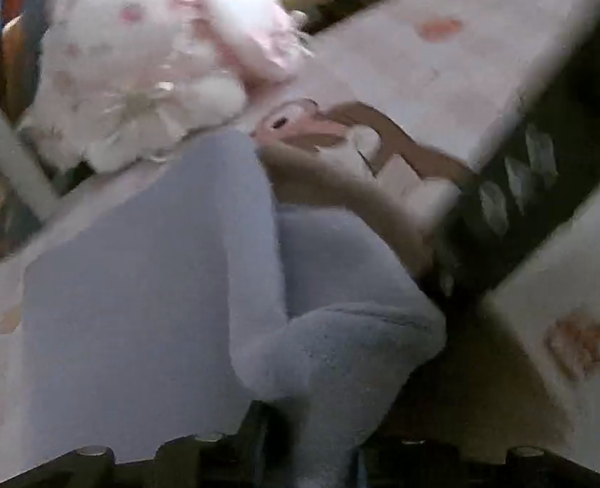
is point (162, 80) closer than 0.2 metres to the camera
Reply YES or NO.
NO
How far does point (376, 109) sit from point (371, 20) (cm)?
16 centimetres
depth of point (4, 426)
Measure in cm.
29 centimetres
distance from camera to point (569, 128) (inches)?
3 inches
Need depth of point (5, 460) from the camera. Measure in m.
0.27 metres
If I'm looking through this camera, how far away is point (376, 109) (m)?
0.33 metres
